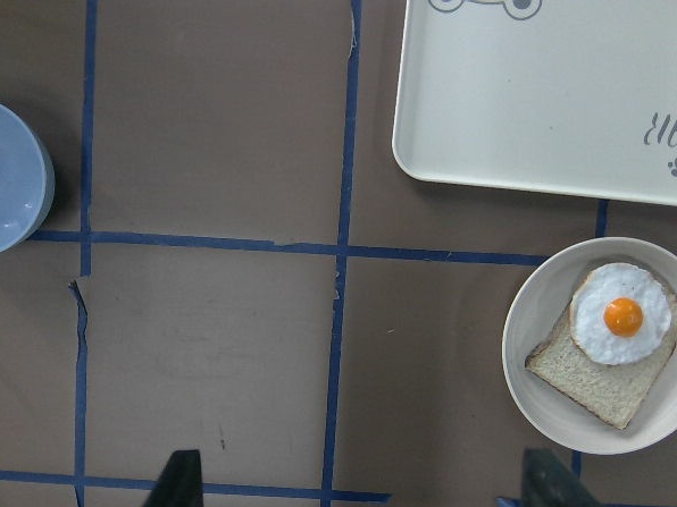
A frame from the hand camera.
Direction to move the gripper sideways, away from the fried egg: left.
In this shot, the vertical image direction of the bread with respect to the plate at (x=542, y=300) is down.
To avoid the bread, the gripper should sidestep left.
